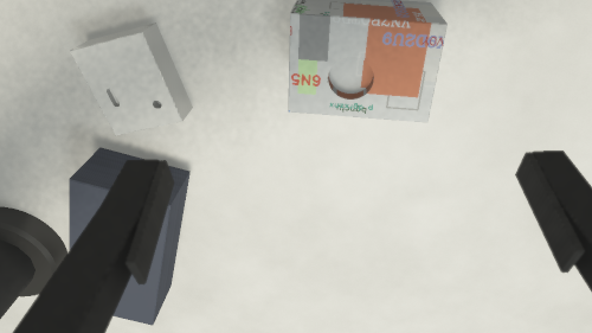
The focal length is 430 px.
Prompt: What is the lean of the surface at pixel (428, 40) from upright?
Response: roughly 90°

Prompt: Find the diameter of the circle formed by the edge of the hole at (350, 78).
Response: roughly 1.0 in

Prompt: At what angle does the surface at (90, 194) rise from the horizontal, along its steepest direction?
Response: roughly 0°

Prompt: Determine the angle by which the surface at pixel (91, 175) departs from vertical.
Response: roughly 0°

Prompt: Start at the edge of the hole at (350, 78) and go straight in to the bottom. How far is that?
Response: roughly 0.3 in

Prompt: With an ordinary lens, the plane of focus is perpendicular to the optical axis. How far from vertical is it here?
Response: roughly 56°

